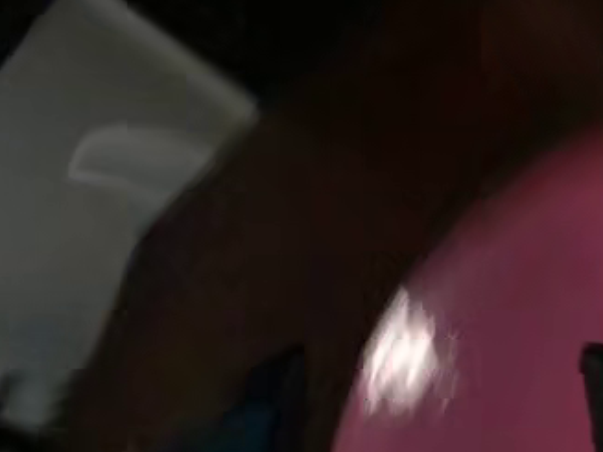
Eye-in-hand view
Query: How far apart are the spot at pixel x=485, y=338 and the spot at pixel x=338, y=449 in real space, point to point?
Result: 7.3 cm
Query: Less than 41 cm between the lens and the spot at pixel x=399, y=369? True or false?
Result: true
Query: From the viewpoint of this shot, is the spot at pixel x=425, y=362 under 10 cm away? True or false?
Result: false
Query: Tell me the distance between the camera and the spot at pixel x=485, y=338.
Result: 26.2 cm
Query: What's the distance to the spot at pixel x=413, y=358 from the camera position?
Result: 28.1 cm
Query: Say how far the spot at pixel x=425, y=362 is from the spot at pixel x=413, y=358.
Result: 0.5 cm
Query: For this image, determine the depth of the spot at pixel x=484, y=397.
Result: 25.0 cm
Query: Let me know the depth of the spot at pixel x=338, y=449.
Result: 28.4 cm
